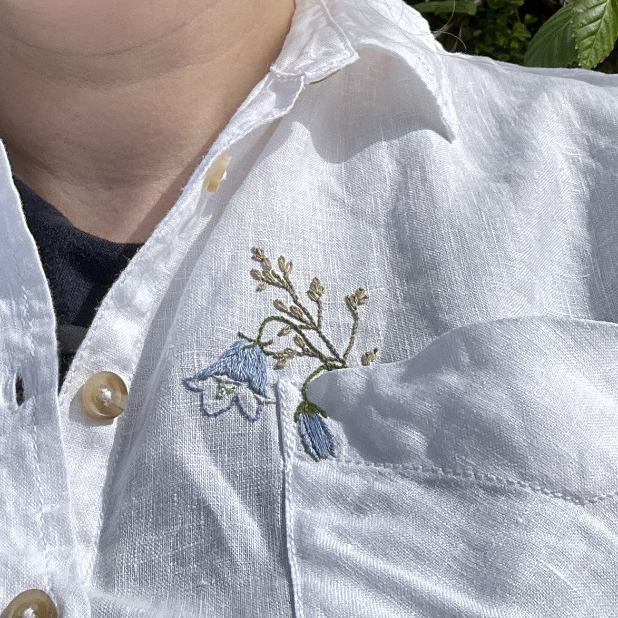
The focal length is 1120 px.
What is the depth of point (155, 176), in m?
0.306
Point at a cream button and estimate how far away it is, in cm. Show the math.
Pixel: (104, 395)
Edges: (92, 420), (113, 373)
Apparent size = √((113 - 92)² + (420 - 373)²) = 51 px
Actual size ≈ 1.2 cm
Depth = focal length × actual size / apparent size = 1120 × 1.2 / 51 = 26.4 cm
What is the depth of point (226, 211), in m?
0.286
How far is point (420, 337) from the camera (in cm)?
26.8
